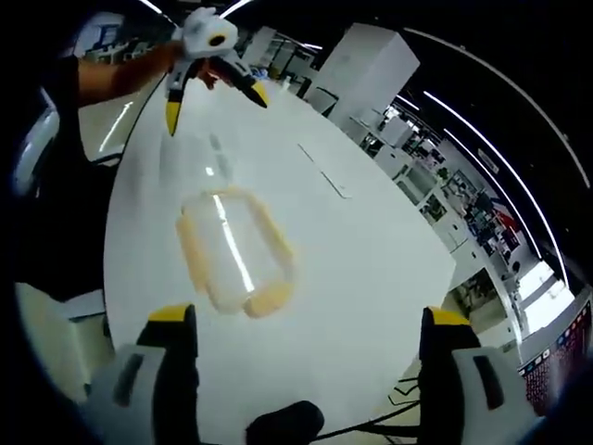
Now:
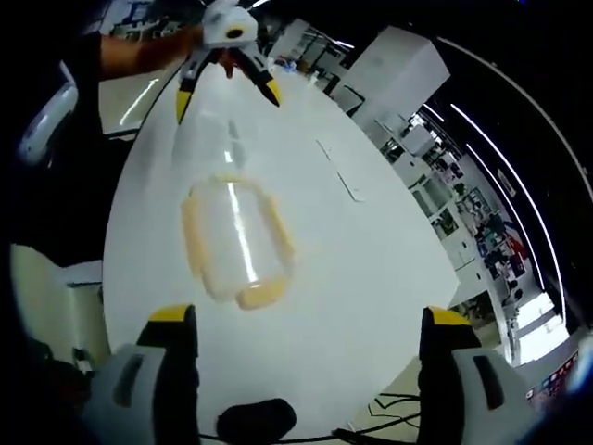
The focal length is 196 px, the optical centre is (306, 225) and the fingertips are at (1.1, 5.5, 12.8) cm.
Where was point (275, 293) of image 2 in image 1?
[279, 300]
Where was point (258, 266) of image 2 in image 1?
[259, 274]
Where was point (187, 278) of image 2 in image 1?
[191, 293]
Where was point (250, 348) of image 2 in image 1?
[264, 355]
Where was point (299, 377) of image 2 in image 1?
[317, 377]
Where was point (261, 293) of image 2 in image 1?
[267, 300]
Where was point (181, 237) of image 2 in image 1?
[179, 255]
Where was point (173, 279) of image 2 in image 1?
[176, 294]
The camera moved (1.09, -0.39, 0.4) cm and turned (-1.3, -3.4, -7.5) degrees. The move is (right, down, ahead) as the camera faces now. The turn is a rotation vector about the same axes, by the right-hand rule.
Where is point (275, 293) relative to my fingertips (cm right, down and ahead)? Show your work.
Match in image 1: (279, 300)
Lens distortion: small
With the camera's turn undone = (279, 300) rotated by (1.3, 3.4, 7.5) degrees = (282, 291)
Shift in x = 282 - 275 = 7 px, too small to triangulate
Depth by eye ≈ 26.3 cm
Right of the camera ≈ -4.4 cm
Down from the camera ≈ 9.7 cm
Offset = (right, down, depth) - fingertips = (-4.4, 9.7, 26.3) - (1.1, 5.5, 12.8) = (-5.5, 4.2, 13.5) cm
If I closed now, would that point be between the fingertips? no
